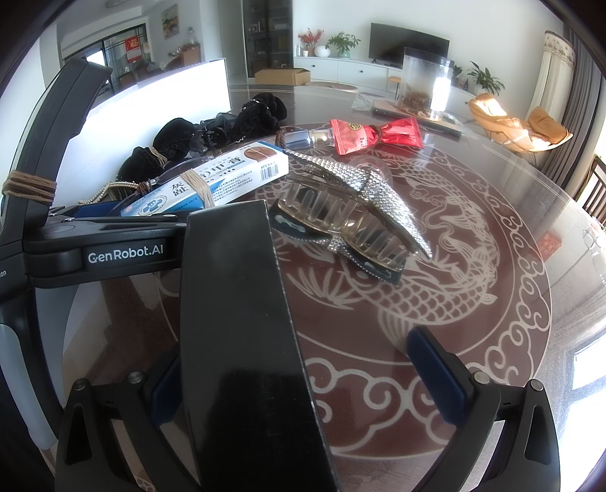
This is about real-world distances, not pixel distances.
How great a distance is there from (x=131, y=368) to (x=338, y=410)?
119 millimetres

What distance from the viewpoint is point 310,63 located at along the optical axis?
2.072 m

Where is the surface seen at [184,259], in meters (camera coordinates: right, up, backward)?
(-0.051, 0.000, -0.090)

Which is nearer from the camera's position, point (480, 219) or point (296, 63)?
point (480, 219)

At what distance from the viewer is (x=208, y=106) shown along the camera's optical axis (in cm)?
28.5

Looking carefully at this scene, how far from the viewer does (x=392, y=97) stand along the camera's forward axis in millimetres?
1979

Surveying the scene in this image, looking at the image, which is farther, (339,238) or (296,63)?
(296,63)

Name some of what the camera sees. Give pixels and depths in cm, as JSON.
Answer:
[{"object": "flat glossy black box", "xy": [242, 340], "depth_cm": 7.2}]

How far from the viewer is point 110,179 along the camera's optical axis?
7.87 inches

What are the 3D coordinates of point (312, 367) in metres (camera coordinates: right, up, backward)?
(0.004, -0.053, -0.107)

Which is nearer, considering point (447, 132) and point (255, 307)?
point (255, 307)

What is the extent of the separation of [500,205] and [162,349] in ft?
1.071

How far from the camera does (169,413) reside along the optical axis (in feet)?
0.211

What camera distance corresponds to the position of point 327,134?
0.735 feet

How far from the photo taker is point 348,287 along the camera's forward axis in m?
0.133

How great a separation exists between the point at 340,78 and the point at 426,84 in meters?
2.578

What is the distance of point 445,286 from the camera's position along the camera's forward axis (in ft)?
0.434

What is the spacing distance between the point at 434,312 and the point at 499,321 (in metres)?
0.056
